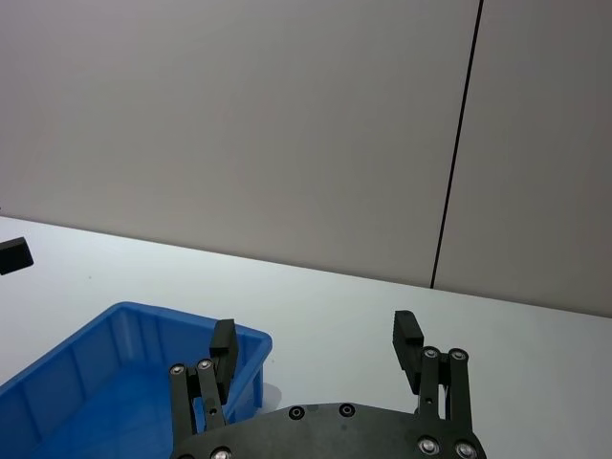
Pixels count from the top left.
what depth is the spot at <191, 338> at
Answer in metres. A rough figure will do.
0.37
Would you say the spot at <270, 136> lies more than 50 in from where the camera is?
no
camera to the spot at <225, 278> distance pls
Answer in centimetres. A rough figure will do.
58
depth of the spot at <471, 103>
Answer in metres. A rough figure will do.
0.46
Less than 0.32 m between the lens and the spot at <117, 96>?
no
